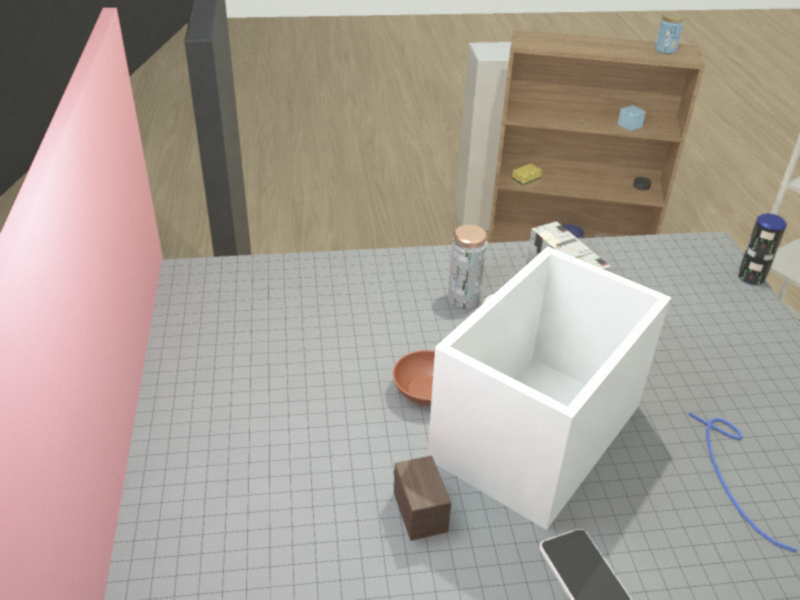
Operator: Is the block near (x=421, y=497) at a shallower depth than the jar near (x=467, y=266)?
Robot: Yes
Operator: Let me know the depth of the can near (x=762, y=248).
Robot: Approx. 5.0 feet
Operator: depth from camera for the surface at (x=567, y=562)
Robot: Approx. 3.5 feet
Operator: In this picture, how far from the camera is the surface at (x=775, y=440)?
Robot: Approx. 4.1 feet
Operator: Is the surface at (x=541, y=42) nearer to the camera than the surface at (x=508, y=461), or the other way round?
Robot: The surface at (x=508, y=461)
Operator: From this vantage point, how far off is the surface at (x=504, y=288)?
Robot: Approx. 3.8 feet
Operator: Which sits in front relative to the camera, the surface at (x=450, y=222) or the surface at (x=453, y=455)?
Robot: The surface at (x=453, y=455)
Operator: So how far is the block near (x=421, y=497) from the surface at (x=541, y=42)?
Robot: Approx. 6.0 feet
